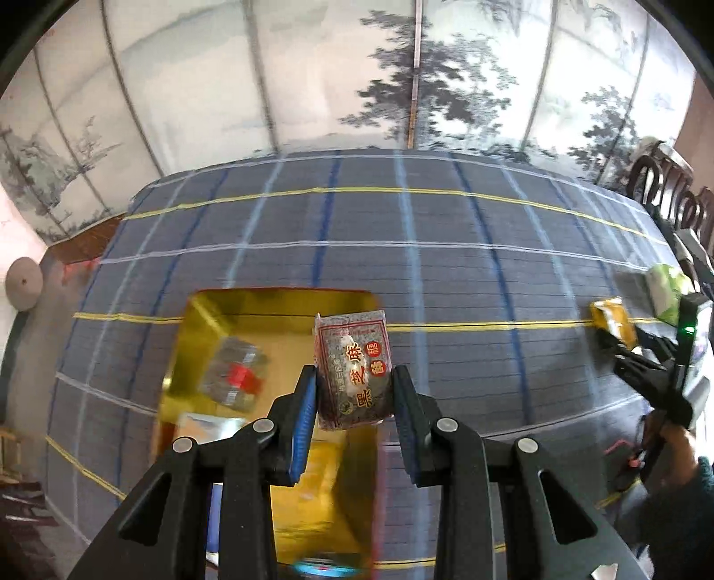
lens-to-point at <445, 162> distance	41.2 centimeters
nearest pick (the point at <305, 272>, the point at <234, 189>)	the point at <305, 272>
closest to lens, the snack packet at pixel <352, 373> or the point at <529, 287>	the snack packet at pixel <352, 373>
